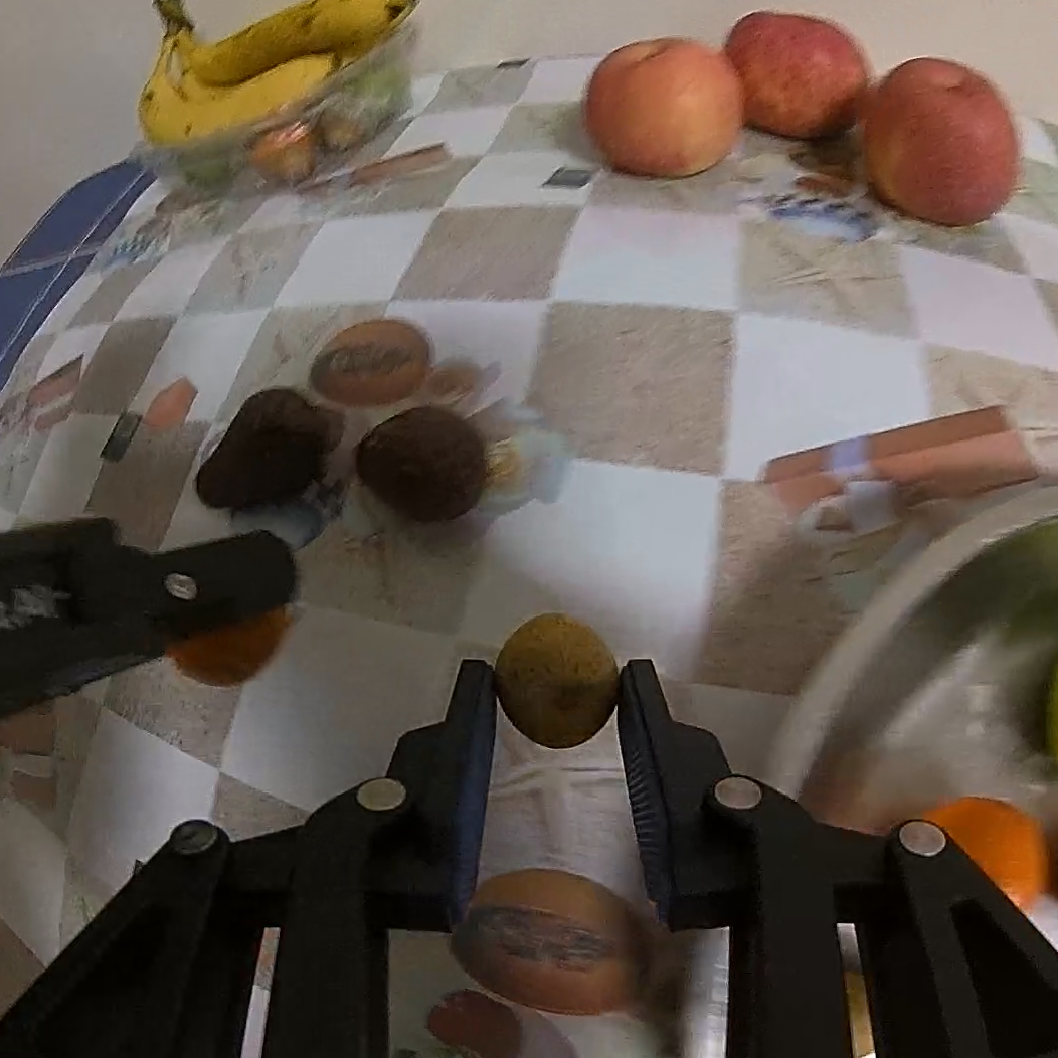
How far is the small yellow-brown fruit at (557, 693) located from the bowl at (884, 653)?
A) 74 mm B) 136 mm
A
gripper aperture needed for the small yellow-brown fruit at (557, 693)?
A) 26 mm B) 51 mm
A
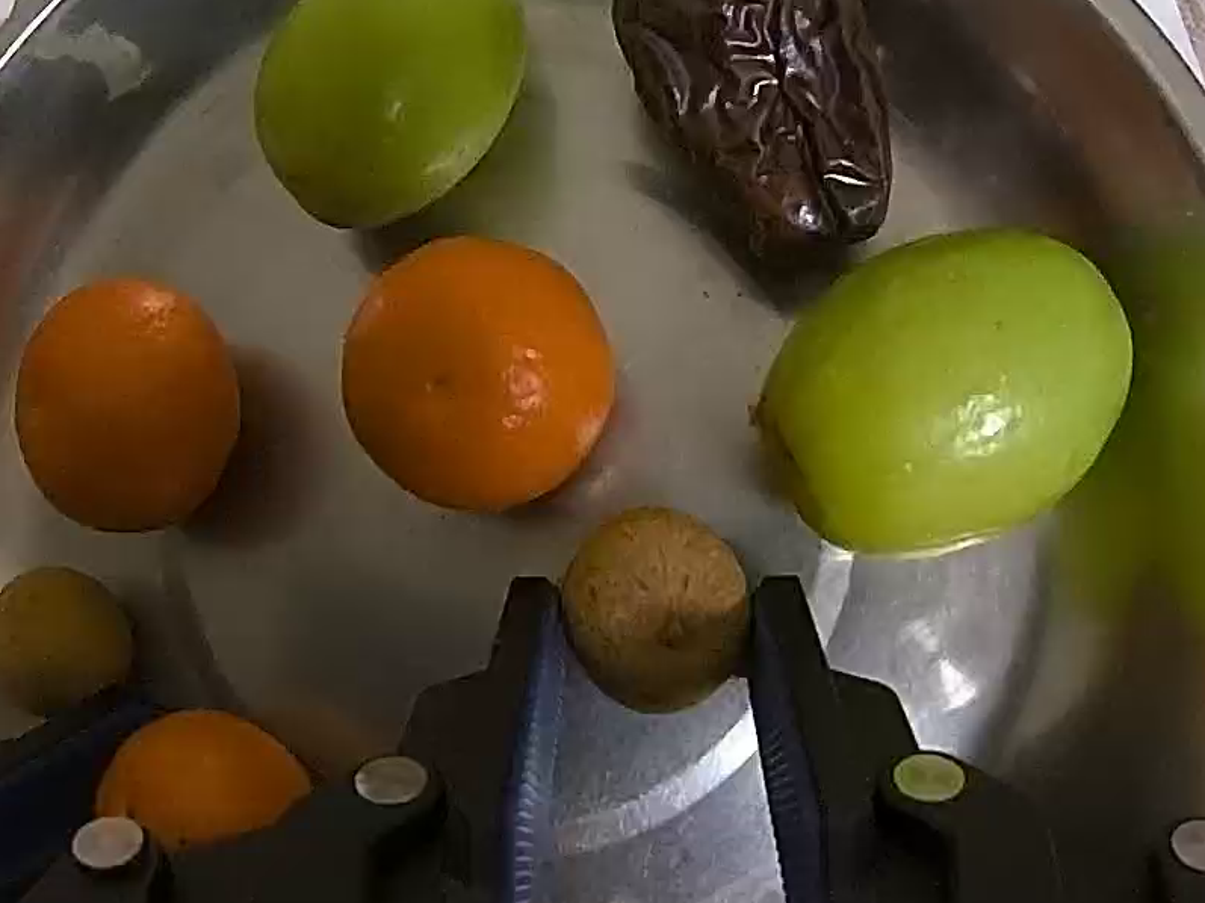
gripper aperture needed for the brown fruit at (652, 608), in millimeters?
23 mm
